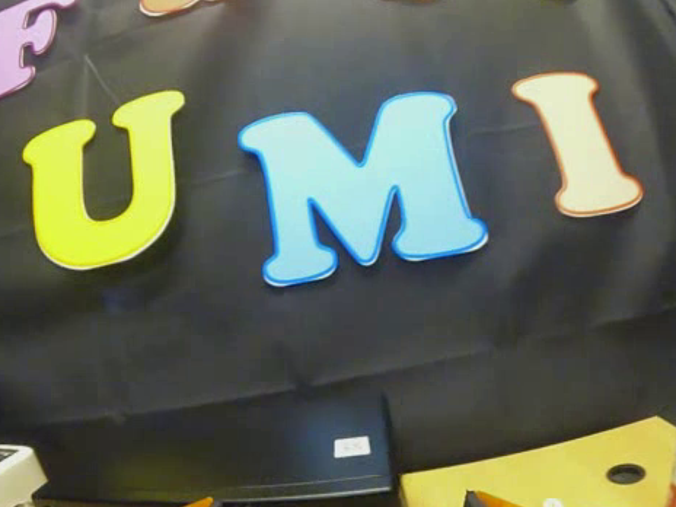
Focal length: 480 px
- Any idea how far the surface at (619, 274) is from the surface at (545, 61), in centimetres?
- roughly 43.3 centimetres
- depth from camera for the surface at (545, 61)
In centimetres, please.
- Roughly 70.4 centimetres from the viewpoint.
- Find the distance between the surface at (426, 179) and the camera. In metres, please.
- 0.677 metres from the camera.
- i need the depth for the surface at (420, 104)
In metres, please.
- Maybe 0.697 metres.
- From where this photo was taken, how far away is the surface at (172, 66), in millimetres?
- Around 732 millimetres.
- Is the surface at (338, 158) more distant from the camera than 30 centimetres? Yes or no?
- Yes
